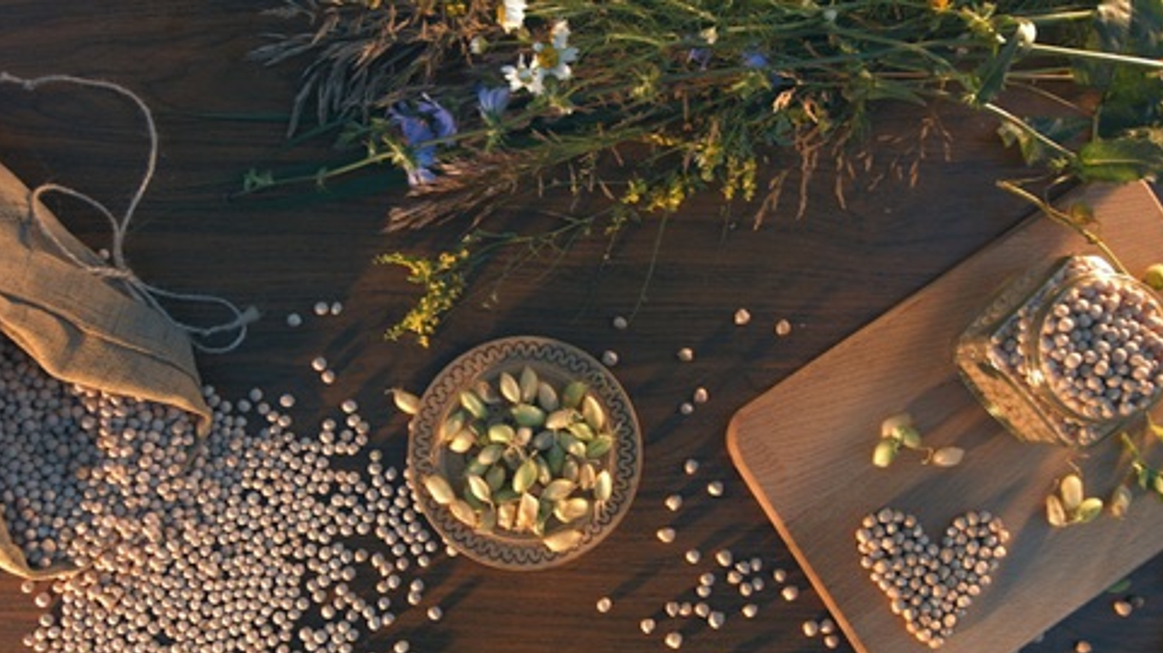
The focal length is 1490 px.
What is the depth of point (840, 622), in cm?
84.1
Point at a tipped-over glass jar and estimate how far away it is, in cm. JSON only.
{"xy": [1069, 351], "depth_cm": 76.4}
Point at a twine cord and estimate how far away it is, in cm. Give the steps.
Location: (124, 226)
Edge pixels: (8, 73), (213, 351)
Apparent size = √((213 − 8)² + (351 − 73)²) = 345 px
True size ≈ 18.8 cm
Distance = focal length × true size ÷ apparent size = 1490 × 18.8 ÷ 345 = 81.2 cm
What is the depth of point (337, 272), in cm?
83.0
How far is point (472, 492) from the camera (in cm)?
80.7
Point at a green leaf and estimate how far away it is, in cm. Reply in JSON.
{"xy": [1135, 160], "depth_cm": 76.2}
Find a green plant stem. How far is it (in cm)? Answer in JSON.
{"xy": [1144, 61], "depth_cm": 70.8}
